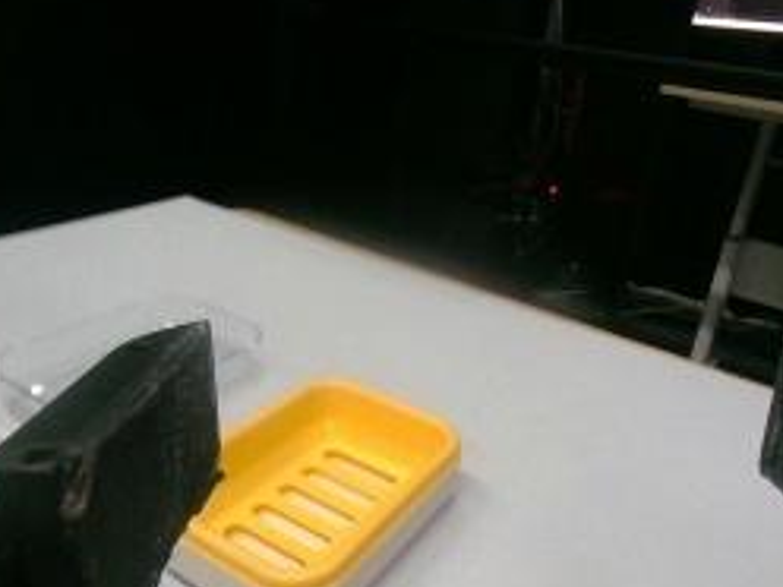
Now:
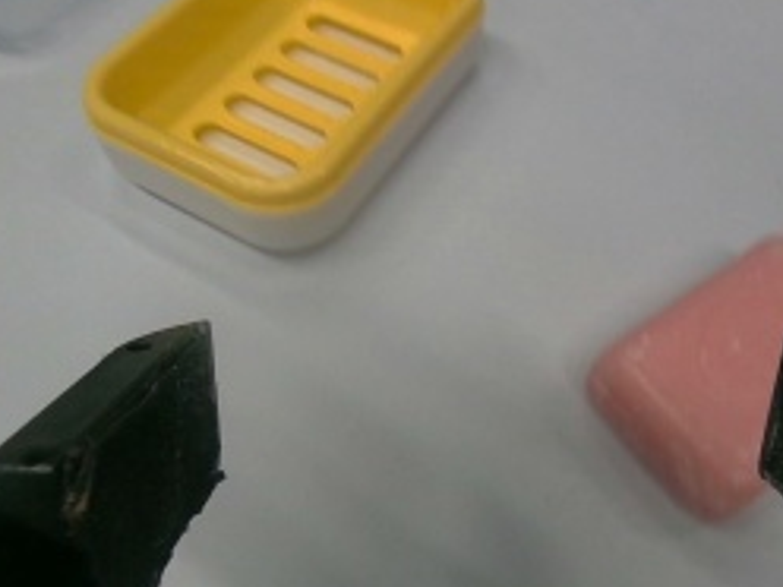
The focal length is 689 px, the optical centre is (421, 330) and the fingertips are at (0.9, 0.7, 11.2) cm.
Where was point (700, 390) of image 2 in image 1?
out of view
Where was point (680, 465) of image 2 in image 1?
out of view
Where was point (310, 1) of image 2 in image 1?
[328, 439]
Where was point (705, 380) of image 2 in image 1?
out of view
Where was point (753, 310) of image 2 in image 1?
out of view
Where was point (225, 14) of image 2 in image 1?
[264, 443]
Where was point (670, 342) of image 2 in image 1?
out of view
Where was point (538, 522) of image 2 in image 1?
out of view
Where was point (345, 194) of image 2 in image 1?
out of view
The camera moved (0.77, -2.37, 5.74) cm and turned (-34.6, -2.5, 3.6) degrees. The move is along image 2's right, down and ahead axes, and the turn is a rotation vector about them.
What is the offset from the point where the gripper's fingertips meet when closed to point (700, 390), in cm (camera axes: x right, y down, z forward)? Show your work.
Same point in image 1: out of view, so can't triangulate
Depth by eye ≈ 17.5 cm
Right of the camera = (x - centre x) · depth / focal length = (700 - 421) · 17.5 / 689 = 7.1 cm
Down from the camera = (y - centre y) · depth / focal length = (390 - 330) · 17.5 / 689 = 1.5 cm
Offset = (right, down, depth) - fingertips = (7.1, 1.5, 17.5) - (0.9, 0.7, 11.2) = (6.2, 0.8, 6.3) cm
If I closed now, would that point be between the fingertips? no
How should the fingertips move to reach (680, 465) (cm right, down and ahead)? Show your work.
Same point in image 1: out of view, so can't triangulate
Depth by eye ≈ 17.5 cm
Right of the camera = (x - centre x) · depth / focal length = (680 - 421) · 17.5 / 689 = 6.6 cm
Down from the camera = (y - centre y) · depth / focal length = (465 - 330) · 17.5 / 689 = 3.4 cm
Offset = (right, down, depth) - fingertips = (6.6, 3.4, 17.5) - (0.9, 0.7, 11.2) = (5.7, 2.7, 6.3) cm
If I closed now, would that point be between the fingertips? no
